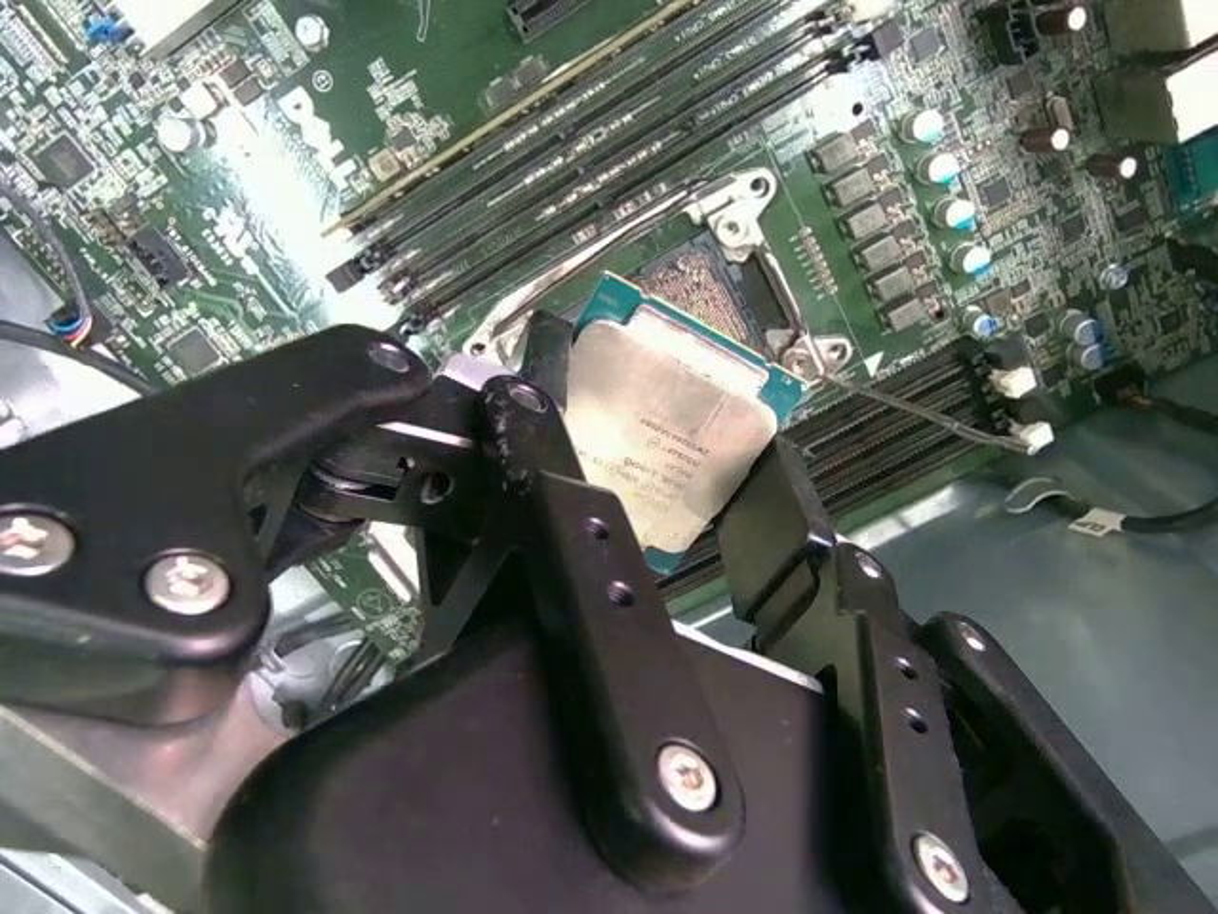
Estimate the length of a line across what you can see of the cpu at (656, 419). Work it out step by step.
True size ~ 4.3 cm
Opposite edges: (569, 351), (739, 483)
Apparent size = sqrt((739 - 569)**2 + (483 - 351)**2) = 215 px
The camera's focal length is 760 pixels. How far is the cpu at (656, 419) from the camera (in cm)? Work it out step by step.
Distance from the camera = focal length * true size / apparent size = 760 * 4.3 / 215 = 15.2 cm
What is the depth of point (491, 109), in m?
0.202
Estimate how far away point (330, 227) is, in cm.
21.5
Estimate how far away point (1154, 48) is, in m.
0.186
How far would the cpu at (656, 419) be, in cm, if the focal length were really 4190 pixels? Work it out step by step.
Distance from the camera = focal length * true size / apparent size = 4190 * 4.3 / 215 = 83.8 cm
